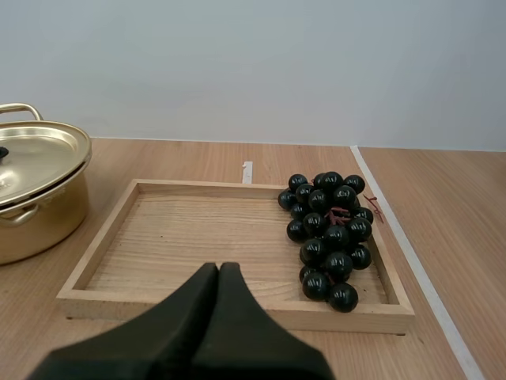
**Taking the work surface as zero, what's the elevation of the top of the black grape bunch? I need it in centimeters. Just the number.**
6.4

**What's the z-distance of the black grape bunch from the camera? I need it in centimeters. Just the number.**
27.9

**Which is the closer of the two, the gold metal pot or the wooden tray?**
gold metal pot

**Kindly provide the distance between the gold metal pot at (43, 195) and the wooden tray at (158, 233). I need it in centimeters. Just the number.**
10.1

